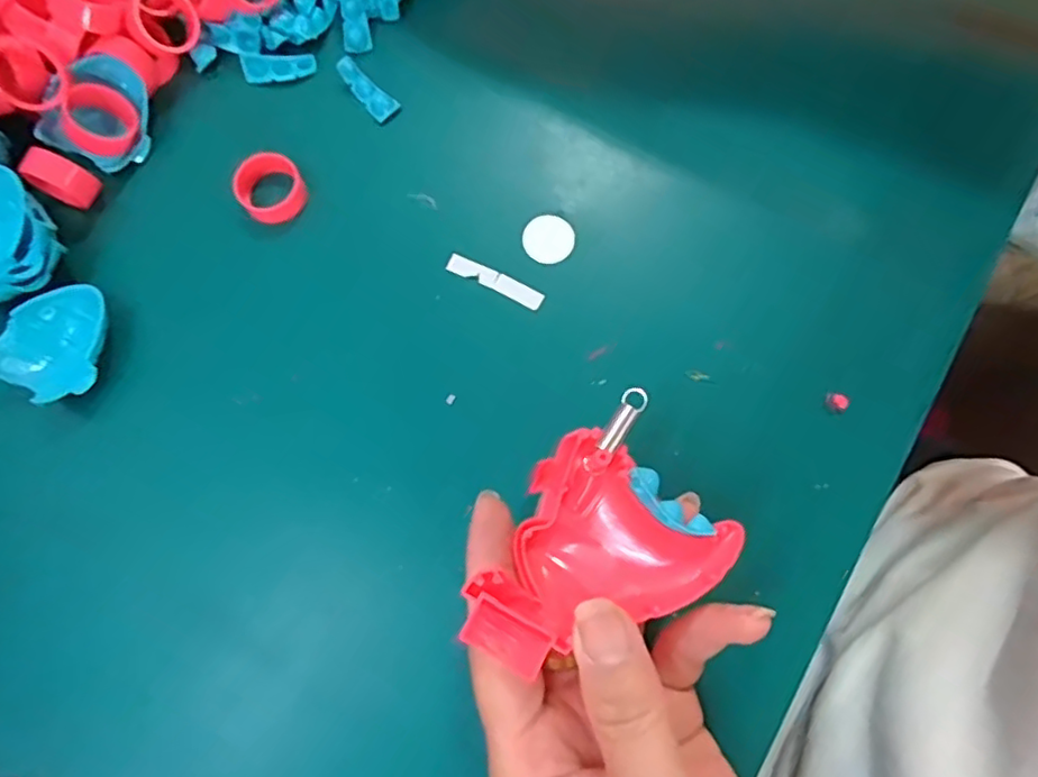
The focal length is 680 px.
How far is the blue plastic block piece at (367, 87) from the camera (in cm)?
28.6
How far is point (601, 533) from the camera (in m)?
0.18
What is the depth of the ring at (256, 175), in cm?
27.5
